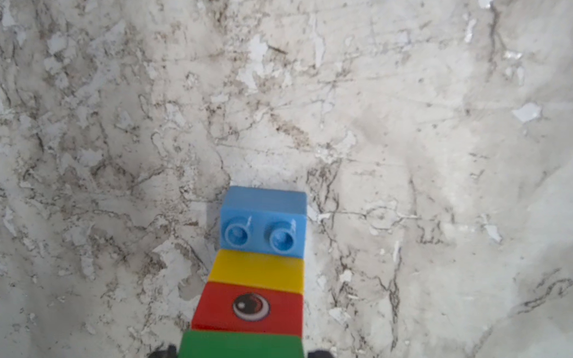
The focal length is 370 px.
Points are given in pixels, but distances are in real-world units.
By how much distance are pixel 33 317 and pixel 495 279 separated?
220mm

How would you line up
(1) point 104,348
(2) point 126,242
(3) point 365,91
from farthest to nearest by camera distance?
(1) point 104,348, (2) point 126,242, (3) point 365,91

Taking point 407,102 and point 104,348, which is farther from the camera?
point 104,348

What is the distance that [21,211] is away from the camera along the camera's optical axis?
0.162 m

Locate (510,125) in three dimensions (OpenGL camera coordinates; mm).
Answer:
(76, 18, -141)

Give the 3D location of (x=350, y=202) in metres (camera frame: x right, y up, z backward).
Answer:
(0.024, -0.008, -0.153)

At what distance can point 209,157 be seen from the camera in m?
0.149

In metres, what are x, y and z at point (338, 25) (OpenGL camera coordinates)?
(0.017, 0.050, -0.130)

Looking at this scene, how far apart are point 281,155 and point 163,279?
81 millimetres

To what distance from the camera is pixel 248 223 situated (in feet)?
0.419

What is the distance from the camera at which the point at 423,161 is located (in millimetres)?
146

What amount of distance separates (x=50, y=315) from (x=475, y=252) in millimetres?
202

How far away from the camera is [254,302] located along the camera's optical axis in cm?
10.6

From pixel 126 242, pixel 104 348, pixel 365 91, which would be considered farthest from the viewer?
pixel 104 348

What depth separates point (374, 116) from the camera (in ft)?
0.463

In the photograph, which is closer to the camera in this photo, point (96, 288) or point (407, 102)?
point (407, 102)

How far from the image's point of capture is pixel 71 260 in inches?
6.69

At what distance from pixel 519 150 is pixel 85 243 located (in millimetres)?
182

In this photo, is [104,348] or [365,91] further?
[104,348]

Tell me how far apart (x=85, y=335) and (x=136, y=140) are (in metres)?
0.109

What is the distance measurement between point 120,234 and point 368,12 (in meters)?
0.135

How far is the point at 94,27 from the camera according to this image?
131mm

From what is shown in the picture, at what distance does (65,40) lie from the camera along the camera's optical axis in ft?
0.439
